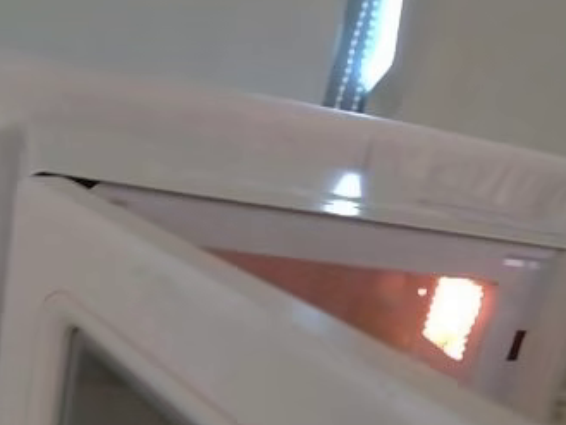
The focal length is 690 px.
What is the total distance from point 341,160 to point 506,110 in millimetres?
438

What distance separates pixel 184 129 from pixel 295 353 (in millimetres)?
492

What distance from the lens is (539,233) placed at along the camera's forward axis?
1.583ft

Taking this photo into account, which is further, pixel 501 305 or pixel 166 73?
pixel 166 73

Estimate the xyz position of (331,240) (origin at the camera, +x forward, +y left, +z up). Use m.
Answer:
(0.380, -0.026, -0.016)

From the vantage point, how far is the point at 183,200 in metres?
0.34

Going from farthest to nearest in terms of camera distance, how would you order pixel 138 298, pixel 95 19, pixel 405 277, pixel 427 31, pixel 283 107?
pixel 427 31 > pixel 95 19 > pixel 283 107 > pixel 405 277 > pixel 138 298

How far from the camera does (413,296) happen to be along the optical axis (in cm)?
42.6

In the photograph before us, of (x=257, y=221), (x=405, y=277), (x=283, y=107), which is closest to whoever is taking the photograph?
(x=257, y=221)

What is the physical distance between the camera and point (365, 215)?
15.63 inches

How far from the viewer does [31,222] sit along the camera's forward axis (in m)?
0.32

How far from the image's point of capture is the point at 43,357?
12.29 inches

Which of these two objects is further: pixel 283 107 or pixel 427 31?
pixel 427 31

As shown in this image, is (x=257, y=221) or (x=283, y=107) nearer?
(x=257, y=221)

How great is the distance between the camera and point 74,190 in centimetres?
31.5

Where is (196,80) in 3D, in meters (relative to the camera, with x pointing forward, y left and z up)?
(0.894, 0.112, 0.168)

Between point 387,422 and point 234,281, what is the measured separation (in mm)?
78

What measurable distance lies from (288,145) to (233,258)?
36.7cm

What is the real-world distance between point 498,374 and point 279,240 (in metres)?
0.19

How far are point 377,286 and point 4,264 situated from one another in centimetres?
38.3

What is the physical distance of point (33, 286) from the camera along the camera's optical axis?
321 mm

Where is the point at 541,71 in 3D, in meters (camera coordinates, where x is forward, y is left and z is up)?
(1.073, -0.386, 0.209)

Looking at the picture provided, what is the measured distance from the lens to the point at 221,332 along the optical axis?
219 mm
